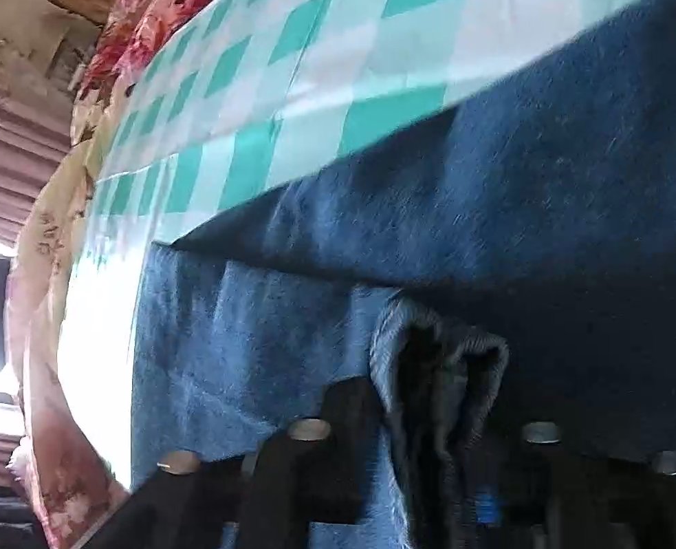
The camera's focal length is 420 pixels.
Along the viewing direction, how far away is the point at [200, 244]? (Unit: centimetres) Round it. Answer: 25 centimetres
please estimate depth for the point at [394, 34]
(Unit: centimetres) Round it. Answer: 19 centimetres
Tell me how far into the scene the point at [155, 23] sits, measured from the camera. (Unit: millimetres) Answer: 741 millimetres
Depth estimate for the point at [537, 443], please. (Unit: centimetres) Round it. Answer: 7 centimetres
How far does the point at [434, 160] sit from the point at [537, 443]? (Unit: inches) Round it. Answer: 4 inches
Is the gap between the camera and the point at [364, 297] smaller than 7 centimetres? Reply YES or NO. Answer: NO
